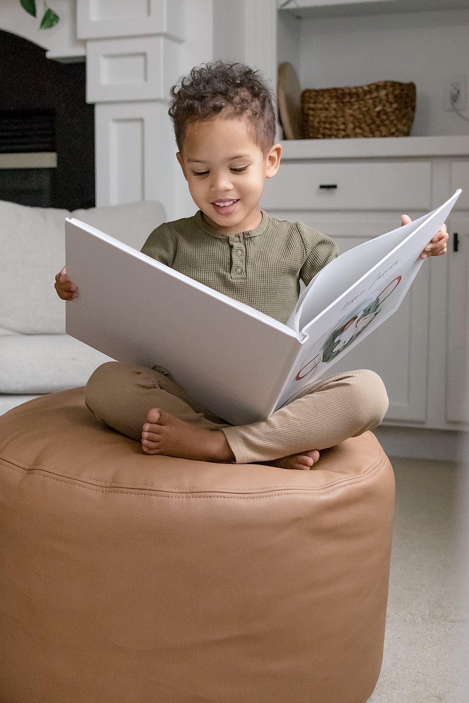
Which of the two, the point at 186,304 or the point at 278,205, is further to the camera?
the point at 278,205

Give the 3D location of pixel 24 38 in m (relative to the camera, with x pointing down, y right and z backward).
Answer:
(-0.97, -0.65, -2.68)

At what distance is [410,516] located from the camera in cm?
211

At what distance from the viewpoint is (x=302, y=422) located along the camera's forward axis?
3.76ft

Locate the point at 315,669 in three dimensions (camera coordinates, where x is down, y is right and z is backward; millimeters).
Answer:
(380, 96, -1080)

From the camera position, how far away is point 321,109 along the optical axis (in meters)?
2.62

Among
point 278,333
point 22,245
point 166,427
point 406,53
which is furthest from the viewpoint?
point 406,53

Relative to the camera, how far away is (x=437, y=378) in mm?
2514

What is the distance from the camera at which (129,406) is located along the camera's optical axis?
3.91 feet

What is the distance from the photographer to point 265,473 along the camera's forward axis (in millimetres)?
1074

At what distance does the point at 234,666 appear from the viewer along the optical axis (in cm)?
103

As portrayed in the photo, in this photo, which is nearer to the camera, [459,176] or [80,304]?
[80,304]

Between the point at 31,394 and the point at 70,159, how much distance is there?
98cm

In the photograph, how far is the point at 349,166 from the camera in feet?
8.30

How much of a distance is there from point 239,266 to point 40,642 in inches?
23.5

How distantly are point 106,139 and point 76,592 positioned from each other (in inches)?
72.0

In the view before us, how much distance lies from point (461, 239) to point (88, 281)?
1595 millimetres

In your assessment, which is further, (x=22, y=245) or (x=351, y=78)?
(x=351, y=78)

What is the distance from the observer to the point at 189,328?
1.03 m

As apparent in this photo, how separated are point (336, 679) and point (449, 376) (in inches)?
57.8

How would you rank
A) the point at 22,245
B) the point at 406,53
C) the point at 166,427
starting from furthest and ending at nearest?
the point at 406,53 → the point at 22,245 → the point at 166,427

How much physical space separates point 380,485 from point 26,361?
3.48ft

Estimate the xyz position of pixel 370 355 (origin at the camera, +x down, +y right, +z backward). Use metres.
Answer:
(0.01, 0.40, -2.58)
